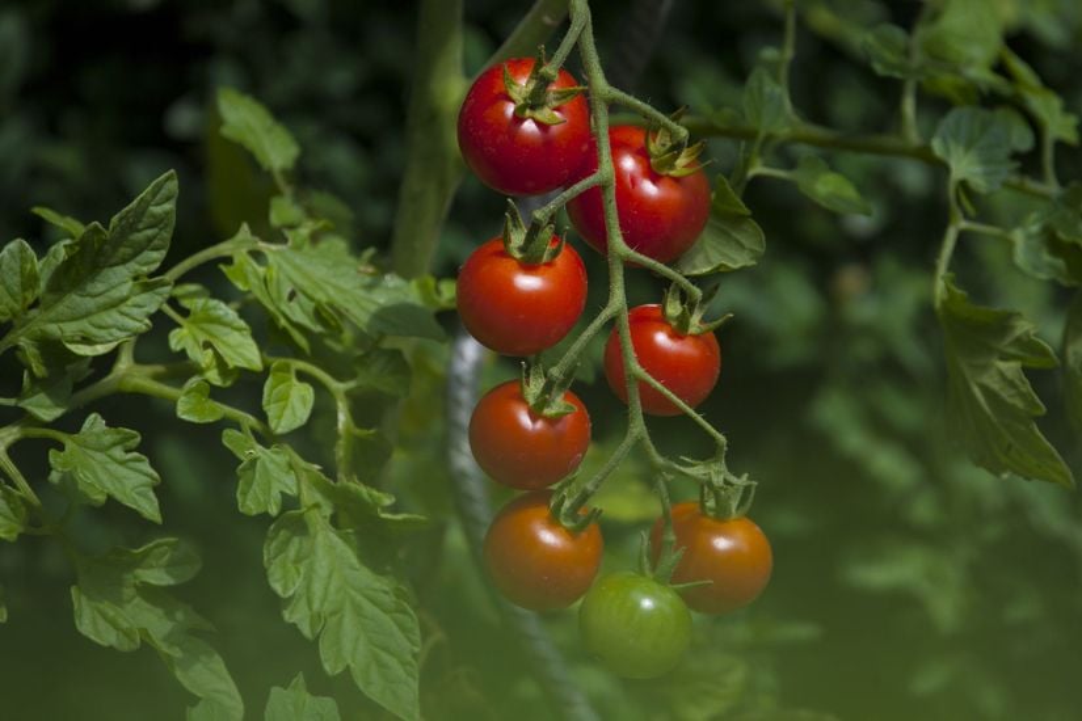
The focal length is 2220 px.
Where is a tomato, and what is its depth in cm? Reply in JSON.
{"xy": [644, 202], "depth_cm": 53.8}
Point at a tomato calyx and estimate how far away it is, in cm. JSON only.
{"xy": [539, 93], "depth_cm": 52.5}
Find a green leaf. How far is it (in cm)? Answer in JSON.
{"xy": [997, 388], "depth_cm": 59.4}
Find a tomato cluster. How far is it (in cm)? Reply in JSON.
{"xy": [547, 410], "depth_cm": 54.1}
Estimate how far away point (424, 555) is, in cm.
70.3
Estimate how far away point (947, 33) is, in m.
0.71
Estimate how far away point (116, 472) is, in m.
0.54
